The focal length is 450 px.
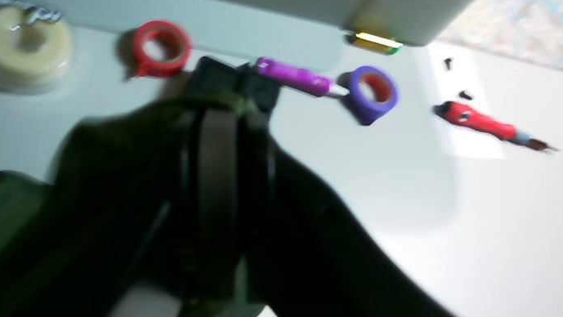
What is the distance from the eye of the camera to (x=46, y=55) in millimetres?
301

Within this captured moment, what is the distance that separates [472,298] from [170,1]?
35.6 cm

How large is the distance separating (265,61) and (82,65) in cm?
14.9

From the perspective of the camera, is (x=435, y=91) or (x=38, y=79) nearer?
(x=38, y=79)

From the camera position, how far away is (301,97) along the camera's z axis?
0.40 metres

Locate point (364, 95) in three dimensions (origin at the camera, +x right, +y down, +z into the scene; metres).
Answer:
(0.072, -0.056, 0.408)

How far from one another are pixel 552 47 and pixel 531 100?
0.365 feet

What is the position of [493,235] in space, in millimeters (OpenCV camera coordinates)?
(185, 69, 416)

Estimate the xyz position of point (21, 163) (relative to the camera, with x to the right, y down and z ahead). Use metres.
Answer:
(-0.173, 0.003, 0.281)

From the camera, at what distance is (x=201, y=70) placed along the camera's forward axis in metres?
0.34

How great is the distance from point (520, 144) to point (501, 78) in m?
0.08

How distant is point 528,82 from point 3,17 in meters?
0.52

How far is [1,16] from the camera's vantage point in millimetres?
299

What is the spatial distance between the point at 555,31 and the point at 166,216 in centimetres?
65.3

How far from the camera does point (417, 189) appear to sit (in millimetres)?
404

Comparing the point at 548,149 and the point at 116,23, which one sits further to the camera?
the point at 548,149

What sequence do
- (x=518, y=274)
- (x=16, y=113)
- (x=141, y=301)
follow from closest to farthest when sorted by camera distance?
(x=141, y=301)
(x=16, y=113)
(x=518, y=274)

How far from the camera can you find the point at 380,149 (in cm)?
40.8

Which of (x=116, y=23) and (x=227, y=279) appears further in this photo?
(x=116, y=23)

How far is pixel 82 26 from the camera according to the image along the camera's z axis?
34.4cm

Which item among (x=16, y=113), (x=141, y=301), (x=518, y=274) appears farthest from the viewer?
(x=518, y=274)

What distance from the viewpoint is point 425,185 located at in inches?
16.15

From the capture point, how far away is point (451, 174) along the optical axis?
42.8 centimetres
